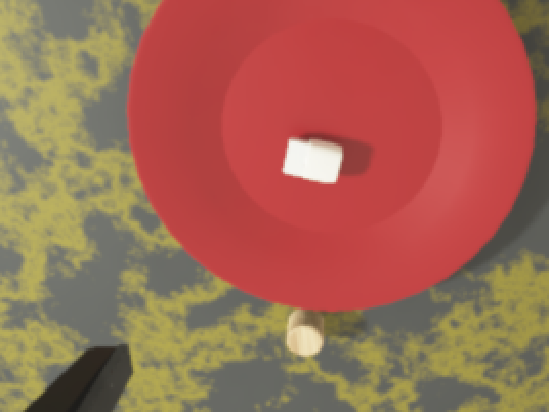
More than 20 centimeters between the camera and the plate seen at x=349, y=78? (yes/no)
Yes.
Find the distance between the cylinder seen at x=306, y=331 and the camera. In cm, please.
~36.3 centimeters.
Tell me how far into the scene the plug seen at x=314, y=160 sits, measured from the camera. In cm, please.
~31.7 centimeters.
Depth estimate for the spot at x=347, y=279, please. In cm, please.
~35.2 centimeters.
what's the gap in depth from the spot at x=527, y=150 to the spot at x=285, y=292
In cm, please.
~5.8 centimeters.
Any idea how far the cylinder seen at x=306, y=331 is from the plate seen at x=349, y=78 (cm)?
~16.2 centimeters.
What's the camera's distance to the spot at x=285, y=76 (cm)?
~31.4 centimeters.
